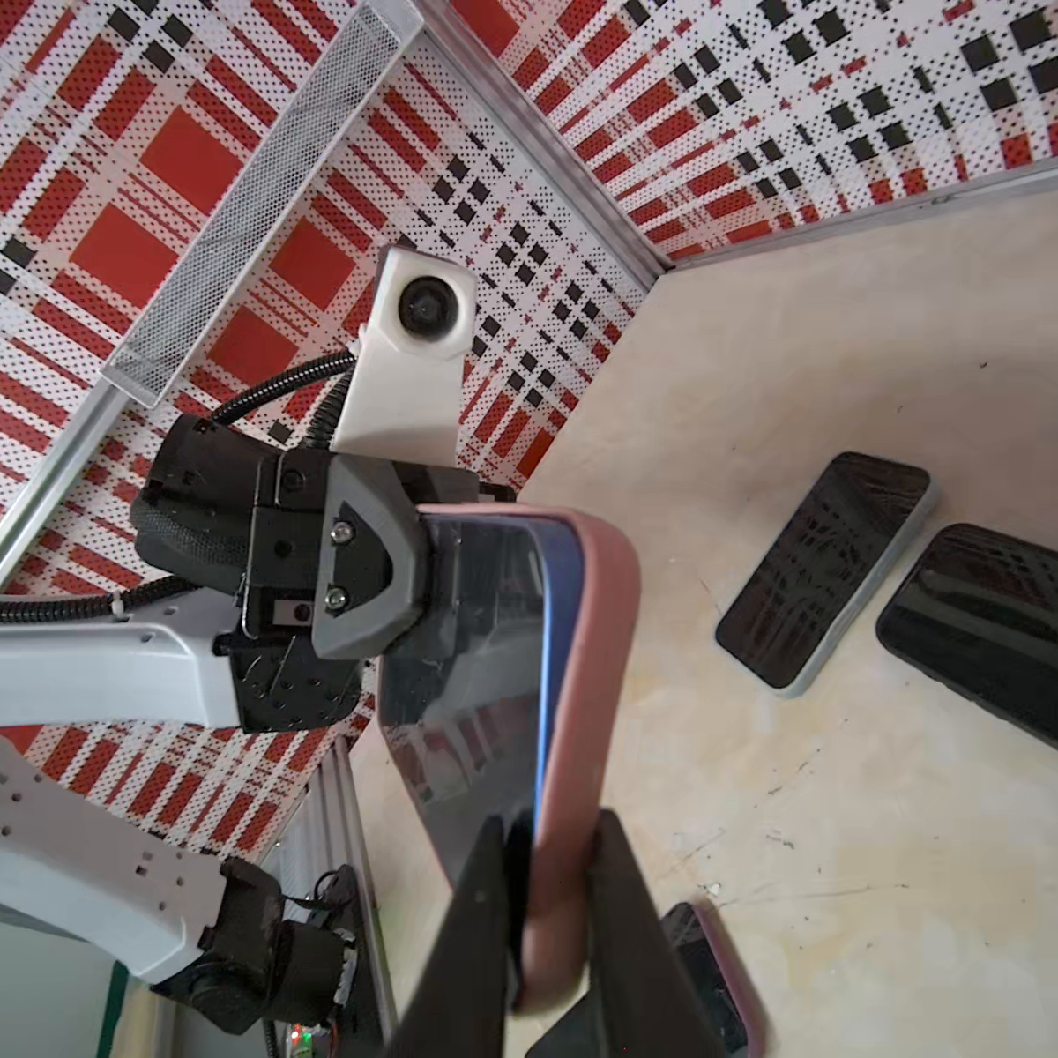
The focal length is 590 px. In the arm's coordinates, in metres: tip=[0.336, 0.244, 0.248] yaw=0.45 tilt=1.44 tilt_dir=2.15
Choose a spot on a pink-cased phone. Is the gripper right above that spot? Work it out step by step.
Pink-cased phone: pixel (555, 927)
Where the gripper would land: below the image
Error right in the image ≈ 0.009 m
Error up in the image ≈ -0.013 m, ignoring height (the point only appears above the landing spot because of the viewpoint)
Image right, in the arm's axes = (cos(yaw), sin(yaw)) = (cos(0.45), sin(0.45)) = (0.900, 0.435)
Image up, in the arm's axes = (-sin(yaw), cos(yaw)) = (-0.435, 0.900)
Move = error right * image right + error up * image up = 0.009 * (0.900, 0.435) + (-0.013) * (-0.435, 0.900) = (0.014, -0.008) m
New position = tip + move = (0.336, 0.244) + (0.014, -0.008) = (0.350, 0.236) m
Length of the move = sqrt(0.014^2 + (-0.008)^2) = 0.016 m
Lined up (within 0.02 m)? 0.016 < 0.02, so yes
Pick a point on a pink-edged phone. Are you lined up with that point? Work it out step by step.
Pink-edged phone: pixel (502, 677)
Where the gripper would land: below the image
Error right in the image ≈ 0.009 m
Error up in the image ≈ 0.019 m
Image right, in the arm's axes = (cos(yaw), sin(yaw)) = (cos(0.45), sin(0.45)) = (0.900, 0.435)
Image up, in the arm's axes = (-sin(yaw), cos(yaw)) = (-0.435, 0.900)
Move = error right * image right + error up * image up = 0.009 * (0.900, 0.435) + 0.019 * (-0.435, 0.900) = (0.000, 0.021) m
New position = tip + move = (0.336, 0.244) + (0.000, 0.021) = (0.336, 0.265) m
Length of the move = sqrt(0.000^2 + 0.021^2) = 0.021 m
Lined up (within 0.02 m)? 0.021 >= 0.02, so no
